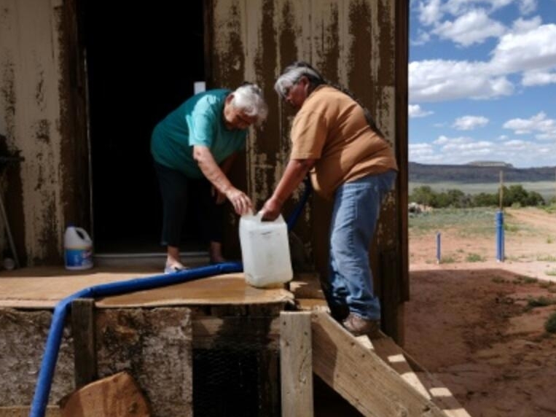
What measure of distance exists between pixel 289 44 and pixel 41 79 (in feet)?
6.76

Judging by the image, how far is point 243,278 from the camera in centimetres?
358

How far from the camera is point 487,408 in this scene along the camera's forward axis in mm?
5971

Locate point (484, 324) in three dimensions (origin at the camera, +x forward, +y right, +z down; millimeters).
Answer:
(9603, 3721, 2090)

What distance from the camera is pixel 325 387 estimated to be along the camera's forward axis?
386cm

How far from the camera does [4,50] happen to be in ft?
14.2

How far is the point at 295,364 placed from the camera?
2.89m

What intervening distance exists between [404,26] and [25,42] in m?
3.15

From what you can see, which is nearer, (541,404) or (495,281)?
(541,404)

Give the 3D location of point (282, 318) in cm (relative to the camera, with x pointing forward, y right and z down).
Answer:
(290, 2, 60)

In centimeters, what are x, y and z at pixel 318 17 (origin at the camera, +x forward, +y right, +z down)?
(434, 33, -156)

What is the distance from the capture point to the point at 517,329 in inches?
359

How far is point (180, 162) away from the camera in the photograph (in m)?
3.85

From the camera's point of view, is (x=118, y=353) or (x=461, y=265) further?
(x=461, y=265)

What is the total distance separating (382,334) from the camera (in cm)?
352

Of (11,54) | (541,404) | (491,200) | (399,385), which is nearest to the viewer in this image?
(399,385)

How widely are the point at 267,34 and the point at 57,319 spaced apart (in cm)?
276

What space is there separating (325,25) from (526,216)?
94.5 ft

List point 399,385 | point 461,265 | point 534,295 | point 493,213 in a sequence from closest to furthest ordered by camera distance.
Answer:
point 399,385 < point 534,295 < point 461,265 < point 493,213

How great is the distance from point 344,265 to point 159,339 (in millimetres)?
1195

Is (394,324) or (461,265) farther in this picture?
(461,265)

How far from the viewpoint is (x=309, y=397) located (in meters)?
2.90

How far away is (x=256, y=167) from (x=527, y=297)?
8792mm
